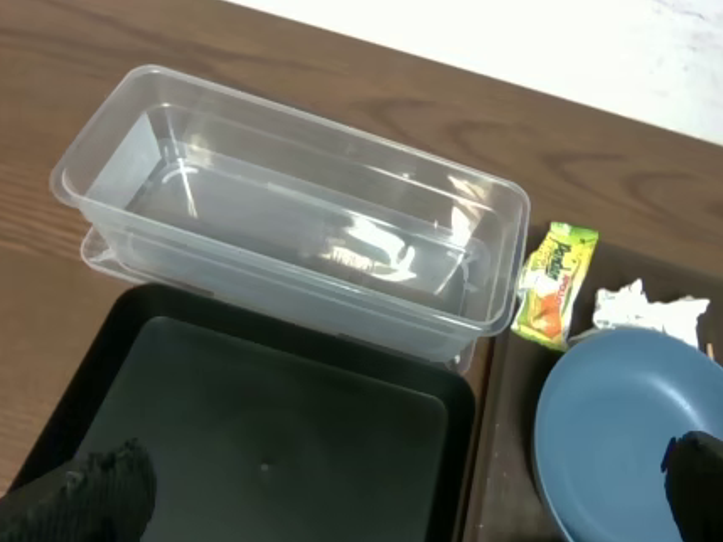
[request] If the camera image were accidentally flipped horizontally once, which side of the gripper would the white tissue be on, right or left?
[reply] Left.
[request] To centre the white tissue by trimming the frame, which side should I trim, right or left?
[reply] Left.
